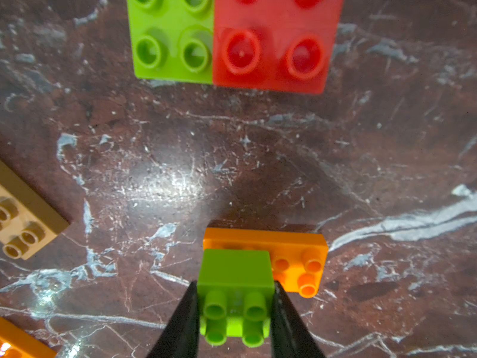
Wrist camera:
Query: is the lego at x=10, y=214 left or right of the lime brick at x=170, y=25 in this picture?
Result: left
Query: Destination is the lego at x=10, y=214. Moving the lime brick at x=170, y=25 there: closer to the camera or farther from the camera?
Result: farther
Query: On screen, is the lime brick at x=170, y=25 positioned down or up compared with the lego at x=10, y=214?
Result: up
